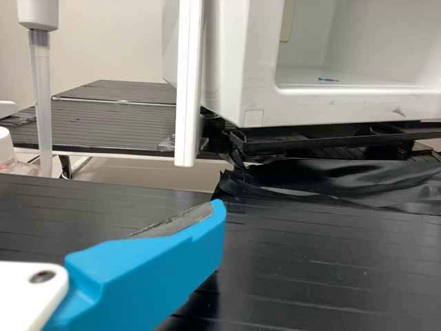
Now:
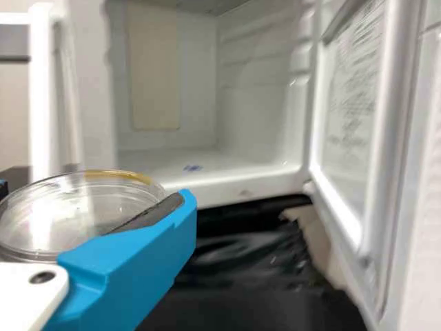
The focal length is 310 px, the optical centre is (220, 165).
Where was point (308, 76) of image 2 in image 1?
out of view
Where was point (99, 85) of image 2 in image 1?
out of view
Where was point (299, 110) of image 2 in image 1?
out of view
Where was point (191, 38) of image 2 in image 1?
out of view
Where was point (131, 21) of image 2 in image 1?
out of view
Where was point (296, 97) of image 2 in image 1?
out of view
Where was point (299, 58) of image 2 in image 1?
out of view
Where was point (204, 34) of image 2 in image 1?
out of view
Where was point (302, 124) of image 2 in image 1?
out of view
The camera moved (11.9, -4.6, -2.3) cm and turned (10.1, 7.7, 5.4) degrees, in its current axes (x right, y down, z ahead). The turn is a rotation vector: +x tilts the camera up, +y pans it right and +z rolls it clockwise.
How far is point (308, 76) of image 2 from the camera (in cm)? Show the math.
Same point in image 1: out of view, so can't triangulate
Depth ≈ 43.5 cm
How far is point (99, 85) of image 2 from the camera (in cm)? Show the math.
Same point in image 1: out of view, so can't triangulate
Depth ≈ 31.0 cm
